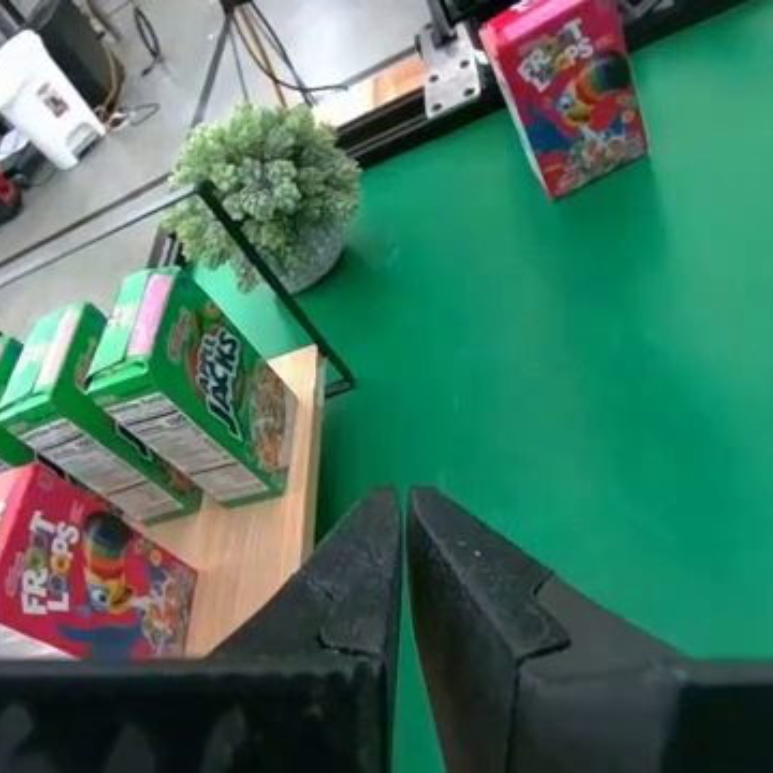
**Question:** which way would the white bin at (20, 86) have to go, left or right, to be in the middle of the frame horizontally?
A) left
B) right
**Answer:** B

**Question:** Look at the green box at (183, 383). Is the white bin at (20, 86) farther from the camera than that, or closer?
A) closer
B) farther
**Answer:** B

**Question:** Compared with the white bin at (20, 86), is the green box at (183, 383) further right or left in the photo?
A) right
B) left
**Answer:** A

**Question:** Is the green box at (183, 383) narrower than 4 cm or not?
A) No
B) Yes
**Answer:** A

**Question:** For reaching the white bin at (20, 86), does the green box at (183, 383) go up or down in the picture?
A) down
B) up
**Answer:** B

